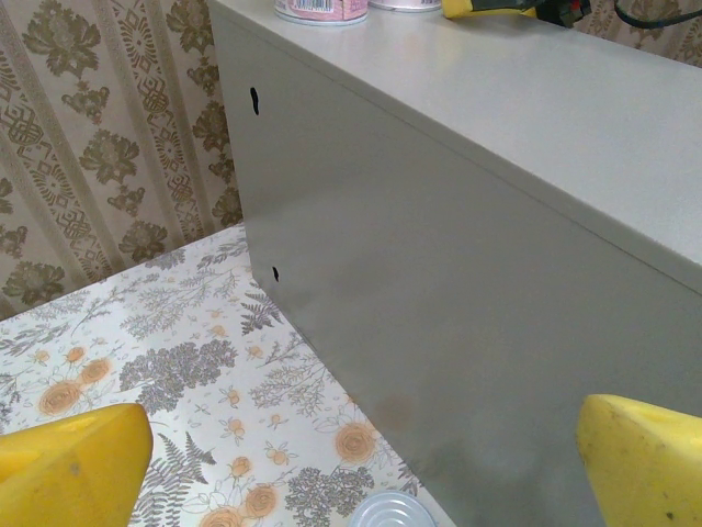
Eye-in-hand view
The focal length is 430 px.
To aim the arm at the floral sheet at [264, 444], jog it 10 cm left and 29 cm down.
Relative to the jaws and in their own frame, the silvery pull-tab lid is 3 cm right, 26 cm down and 16 cm forward.
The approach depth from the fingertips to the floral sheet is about 24 cm.
